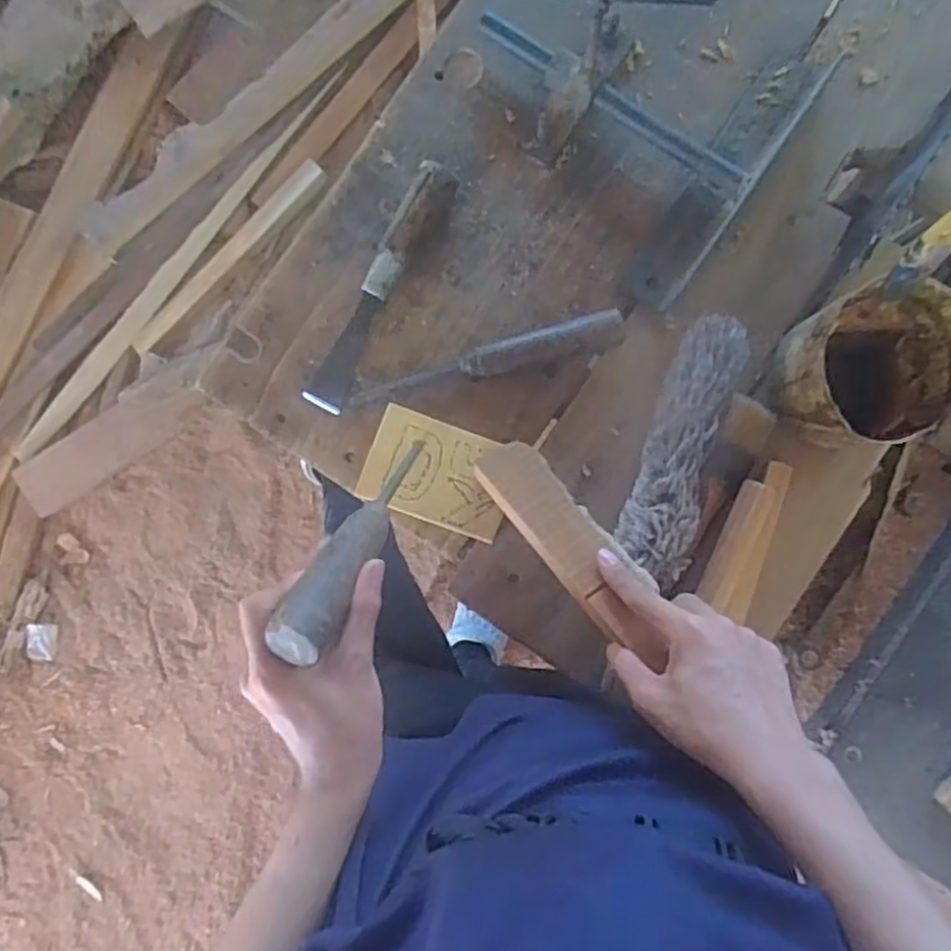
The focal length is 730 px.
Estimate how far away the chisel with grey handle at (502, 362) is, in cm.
63.2
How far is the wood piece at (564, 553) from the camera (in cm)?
55.9
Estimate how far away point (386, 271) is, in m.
0.609
